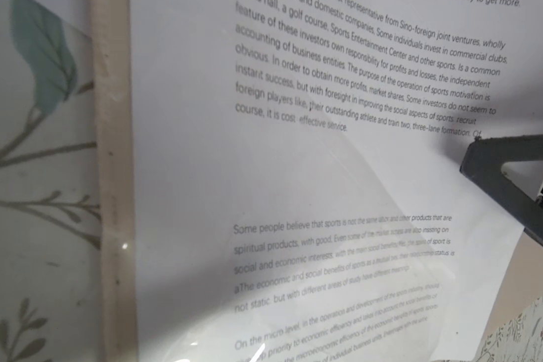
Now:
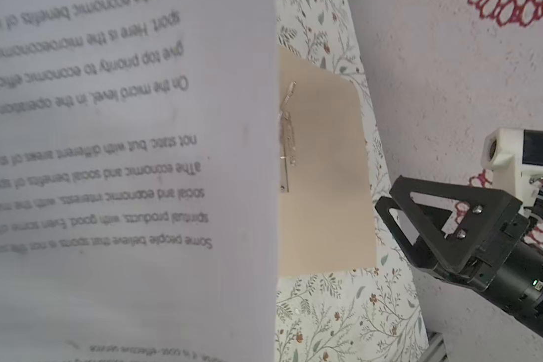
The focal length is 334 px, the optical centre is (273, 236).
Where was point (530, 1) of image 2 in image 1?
out of view
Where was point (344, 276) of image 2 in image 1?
[527, 308]
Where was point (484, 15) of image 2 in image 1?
out of view
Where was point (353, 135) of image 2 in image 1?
out of view
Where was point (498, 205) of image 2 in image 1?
moved
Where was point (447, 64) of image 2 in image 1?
out of view
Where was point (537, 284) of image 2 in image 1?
out of view
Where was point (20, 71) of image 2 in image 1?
out of view
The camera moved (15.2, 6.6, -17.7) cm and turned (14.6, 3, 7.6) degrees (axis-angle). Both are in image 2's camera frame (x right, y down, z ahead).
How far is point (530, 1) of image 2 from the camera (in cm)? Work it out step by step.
In image 1: out of view, so can't triangulate
Estimated depth ≈ 49.4 cm
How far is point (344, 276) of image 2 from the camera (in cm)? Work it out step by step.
In image 1: (527, 308)
Lens distortion: small
Corrected for the turn = (527, 308) rotated by (-14.6, -3, -7.6) degrees = (532, 363)
Shift in x = 532 − 344 = 188 px
Pixels from centre = 532 − 273 = 259 px
Depth = (focal length × move right − pixels from centre × move ahead) ÷ shift = (334 × 15.2 − 259 × (-17.7)) ÷ 188 = (5076.8 − (-4584.3)) ÷ 188 = 9661.1 ÷ 188 = 51.4 cm
